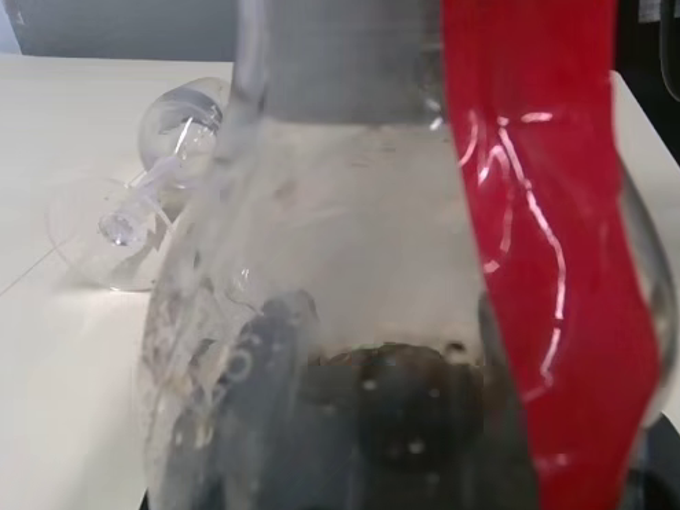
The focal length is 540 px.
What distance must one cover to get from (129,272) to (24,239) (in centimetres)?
9.9

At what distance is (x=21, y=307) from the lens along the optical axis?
29.7cm

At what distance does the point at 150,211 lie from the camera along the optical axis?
1.039ft

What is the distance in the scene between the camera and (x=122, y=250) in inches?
12.34

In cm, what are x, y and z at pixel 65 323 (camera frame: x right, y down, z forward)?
(-14.3, 3.6, 28.5)

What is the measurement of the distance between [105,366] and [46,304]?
70mm

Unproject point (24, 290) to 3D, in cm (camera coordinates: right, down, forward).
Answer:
(-17.8, 2.0, 30.9)

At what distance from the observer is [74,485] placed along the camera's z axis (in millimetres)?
206

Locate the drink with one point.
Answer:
(378, 461)

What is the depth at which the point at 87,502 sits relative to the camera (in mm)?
200

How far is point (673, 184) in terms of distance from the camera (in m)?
0.370

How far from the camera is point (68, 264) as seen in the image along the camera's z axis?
1.075 feet

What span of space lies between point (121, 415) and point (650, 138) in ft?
1.328

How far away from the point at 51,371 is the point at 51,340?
0.024 meters

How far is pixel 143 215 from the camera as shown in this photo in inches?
12.48
